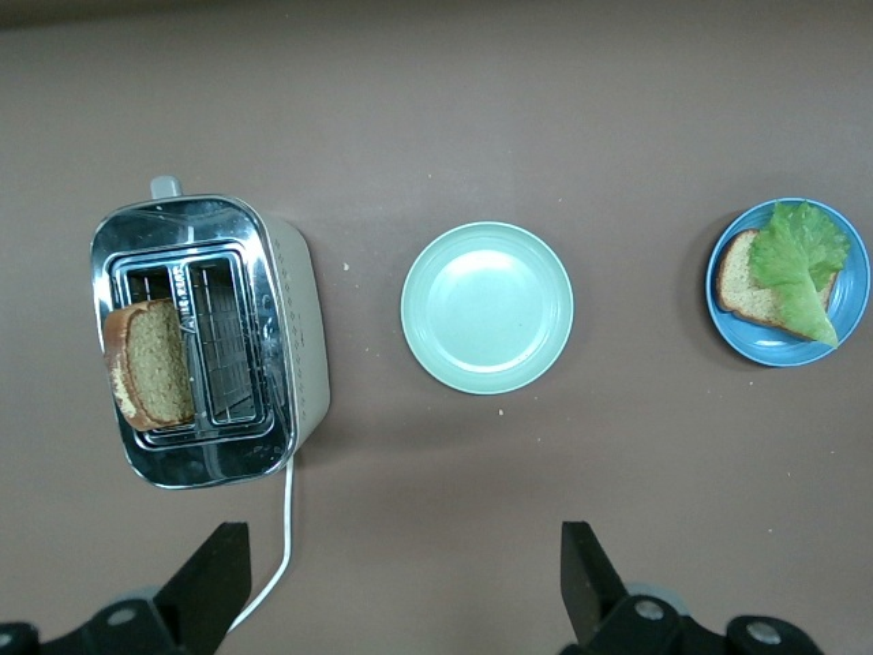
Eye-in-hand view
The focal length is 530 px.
To bring the jaws onto the slice @ (146,365) vertically in the wrist view, the gripper should travel 15 millimetres up.
The TCP must translate sideways to align with the toaster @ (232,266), by 163 millimetres left.
Aligning the fingers with the toaster, as seen in the wrist camera, takes a vertical move of 93 millimetres up.
Depth-wise, along the approach, the toaster lies in front of the fingers by 281 millimetres.
